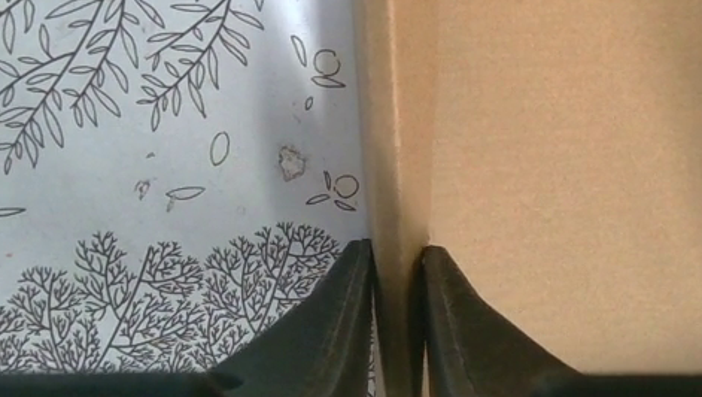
Depth reading at the point at 45,82? In millimeters, please. Just the number.

137

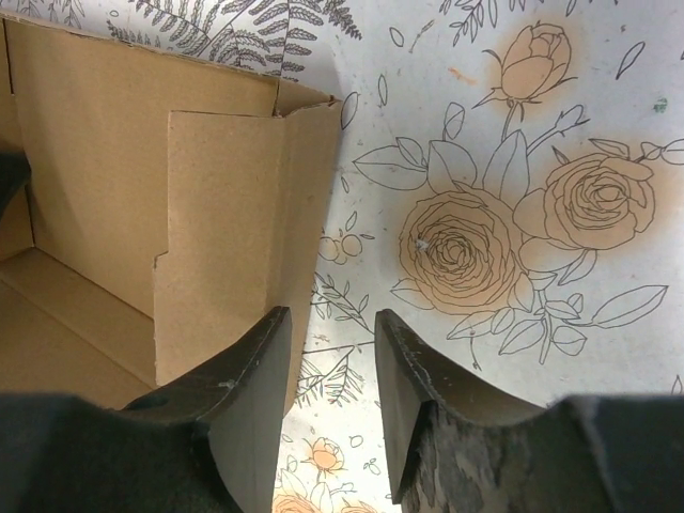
Depth reading at the point at 416,48? In millimeters, please. Just the number.

135

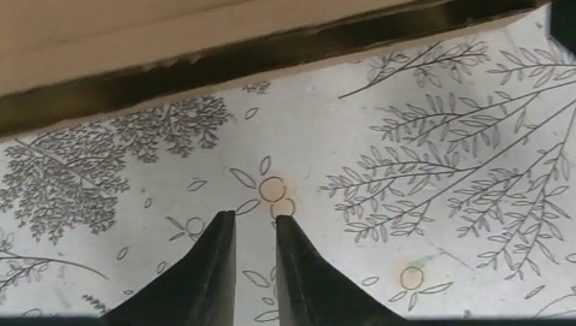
Depth reading at the point at 319,258? In millimeters, please. Just the number.

110

